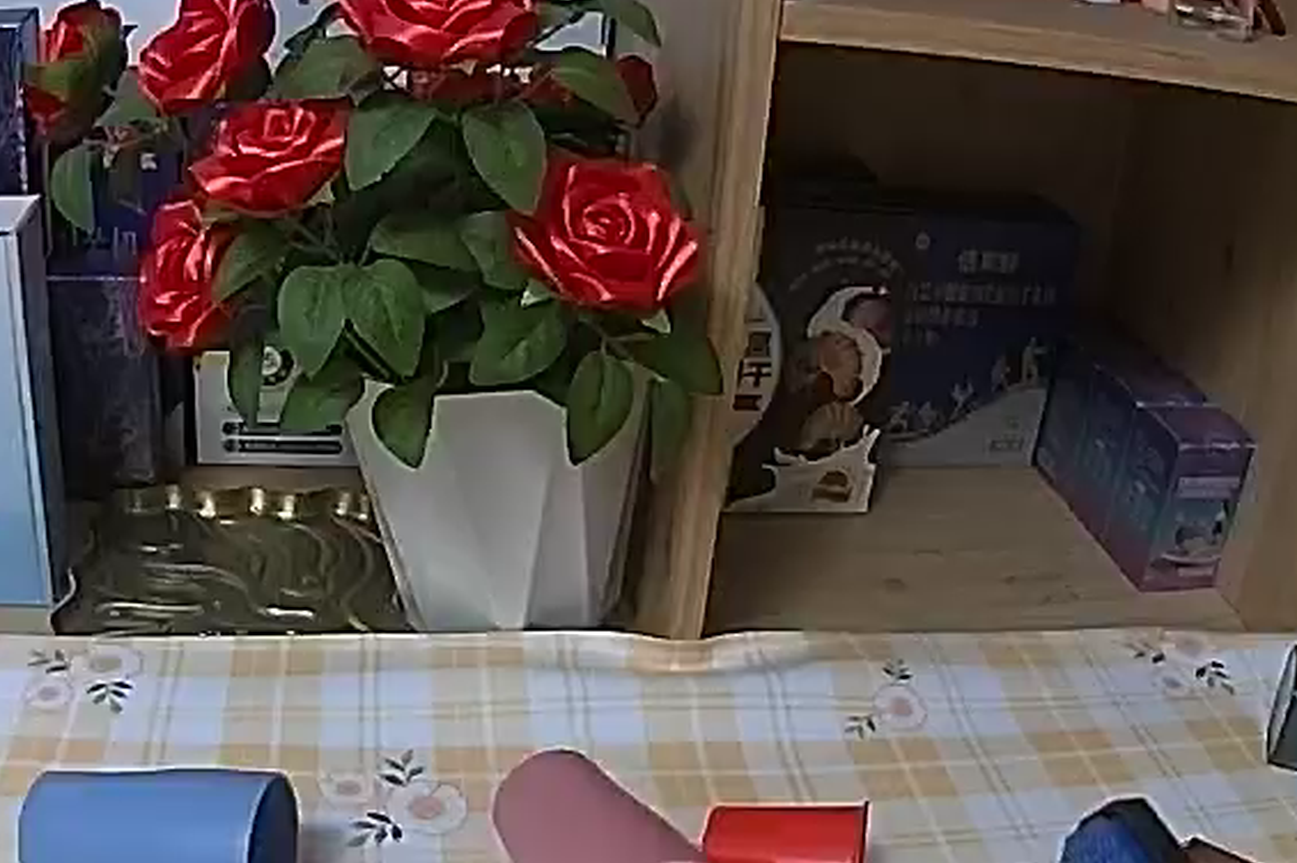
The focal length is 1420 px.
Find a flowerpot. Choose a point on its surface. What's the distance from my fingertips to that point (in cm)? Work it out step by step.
Where the fingertips would meet: at (475, 780), depth ≈ 13.1 cm
Flowerpot: at (506, 529), depth ≈ 73.6 cm
Ahead = object depth - fingertip depth = 73.6 - 13.1 = 60.5 cm
Right of the fingertips ≈ 1.5 cm
Down from the fingertips ≈ 2.6 cm
Total distance = sqrt(ahead^2 + right^2 + down^2) = sqrt(60.5^2 + 1.5^2 + 2.6^2) = 60.6 cm
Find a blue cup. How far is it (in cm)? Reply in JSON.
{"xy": [173, 850], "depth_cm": 53.2}
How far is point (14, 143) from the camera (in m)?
0.821
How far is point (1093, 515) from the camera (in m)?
0.971
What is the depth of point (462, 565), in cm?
75.7
